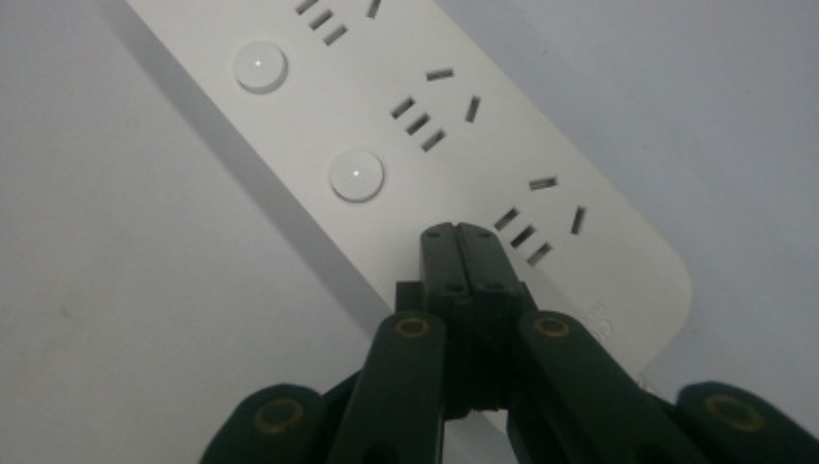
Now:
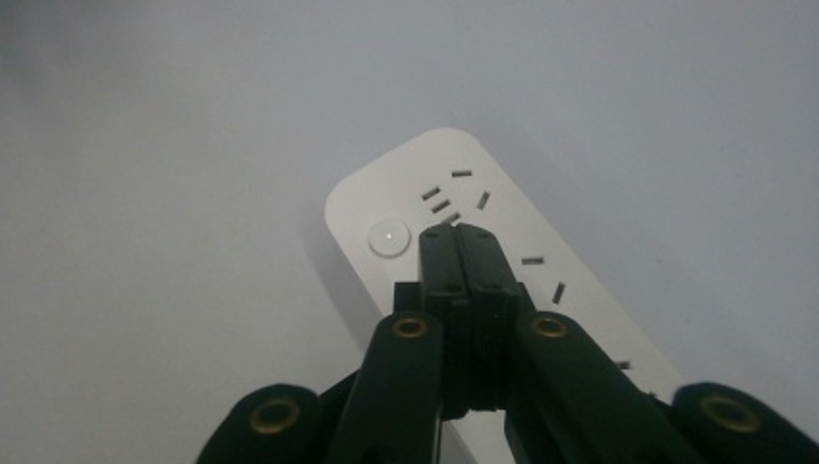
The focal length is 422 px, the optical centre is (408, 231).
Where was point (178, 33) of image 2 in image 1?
out of view
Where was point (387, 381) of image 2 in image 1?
on the gripper
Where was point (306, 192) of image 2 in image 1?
out of view
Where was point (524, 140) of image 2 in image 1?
out of view
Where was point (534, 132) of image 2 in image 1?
out of view
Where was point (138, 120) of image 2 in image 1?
out of view
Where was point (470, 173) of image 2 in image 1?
out of view
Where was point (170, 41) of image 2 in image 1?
out of view
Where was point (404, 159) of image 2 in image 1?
out of view
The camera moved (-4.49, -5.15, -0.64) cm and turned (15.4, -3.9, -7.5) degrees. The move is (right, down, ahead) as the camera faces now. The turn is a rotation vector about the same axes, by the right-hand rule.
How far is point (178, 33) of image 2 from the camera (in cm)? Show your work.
Same point in image 1: out of view, so can't triangulate
Depth ≈ 23.8 cm
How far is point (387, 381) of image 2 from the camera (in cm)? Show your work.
Same point in image 1: it moves with the camera, so can't triangulate
Depth ≈ 5.7 cm
